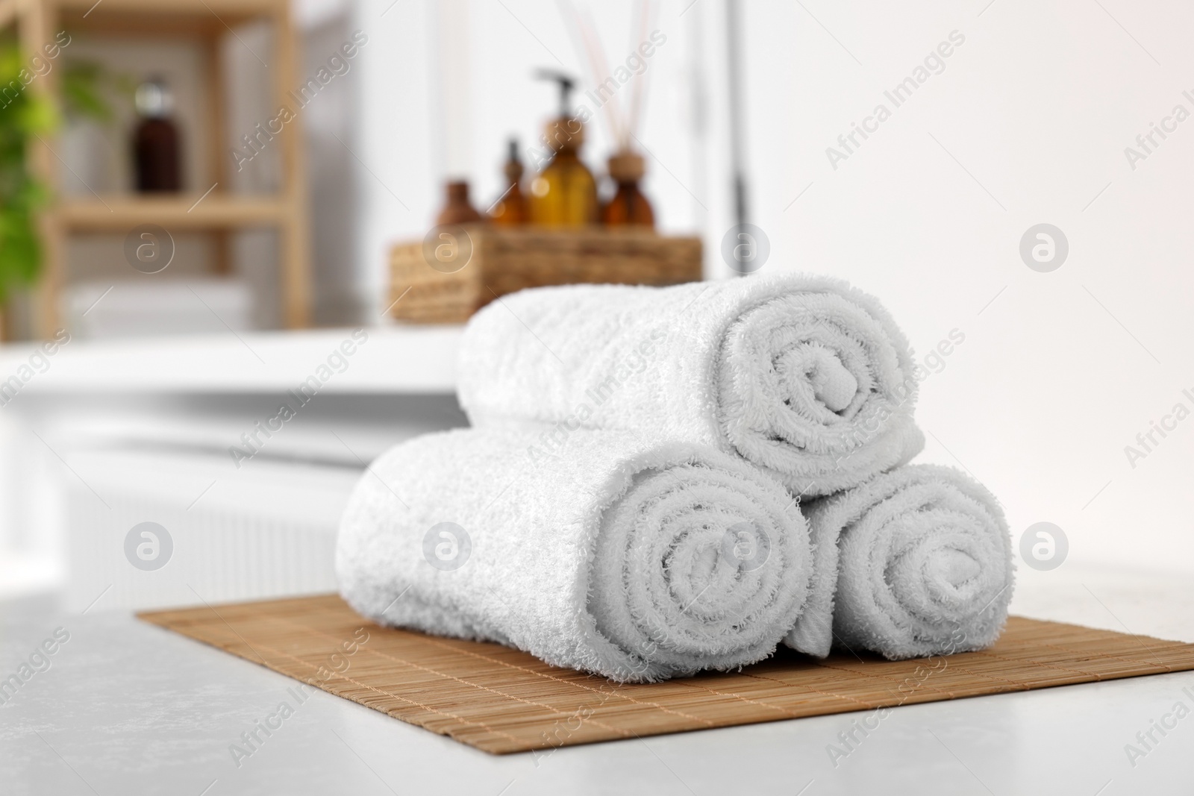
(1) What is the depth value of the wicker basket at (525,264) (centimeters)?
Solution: 204 cm.
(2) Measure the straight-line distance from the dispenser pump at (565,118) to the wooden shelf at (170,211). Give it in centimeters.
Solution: 90 cm.
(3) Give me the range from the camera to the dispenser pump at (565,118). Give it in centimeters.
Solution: 208 cm.
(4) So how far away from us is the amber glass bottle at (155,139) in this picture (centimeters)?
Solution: 289 cm.
